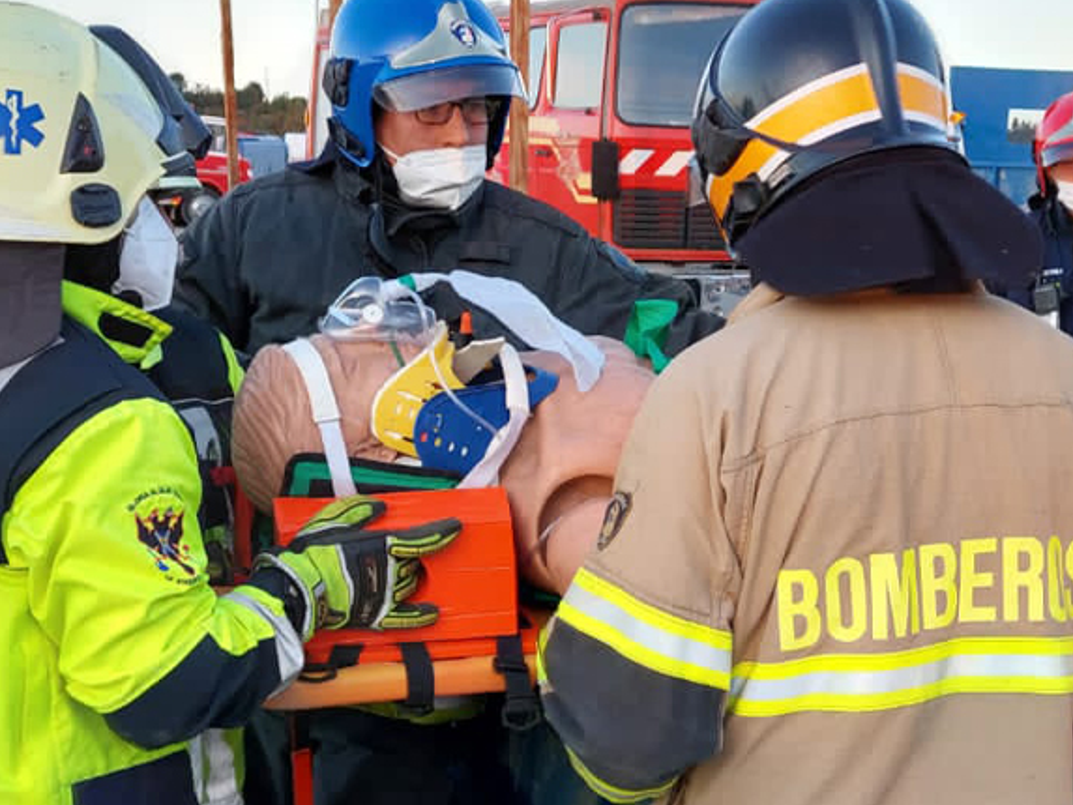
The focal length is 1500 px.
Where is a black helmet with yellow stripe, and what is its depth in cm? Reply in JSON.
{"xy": [847, 148], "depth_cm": 130.4}
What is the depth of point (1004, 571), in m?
1.324
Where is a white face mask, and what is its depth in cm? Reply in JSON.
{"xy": [148, 257], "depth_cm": 165.1}
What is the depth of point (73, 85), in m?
1.535
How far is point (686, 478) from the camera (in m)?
1.275
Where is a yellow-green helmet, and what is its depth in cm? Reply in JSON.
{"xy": [10, 133], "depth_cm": 149.0}
